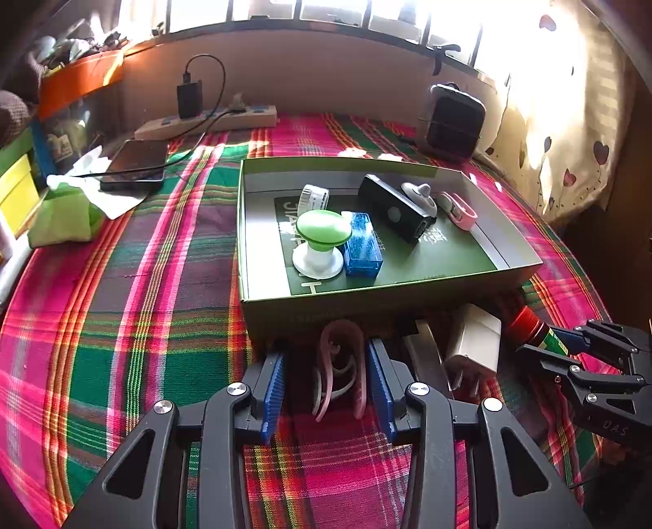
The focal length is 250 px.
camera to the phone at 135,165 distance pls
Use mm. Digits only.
203
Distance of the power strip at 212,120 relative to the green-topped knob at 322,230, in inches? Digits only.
13.4
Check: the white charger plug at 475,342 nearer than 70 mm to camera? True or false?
false
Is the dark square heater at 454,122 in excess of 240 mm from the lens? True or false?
true
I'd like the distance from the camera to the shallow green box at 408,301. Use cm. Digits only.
13.2
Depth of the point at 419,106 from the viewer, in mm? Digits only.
457
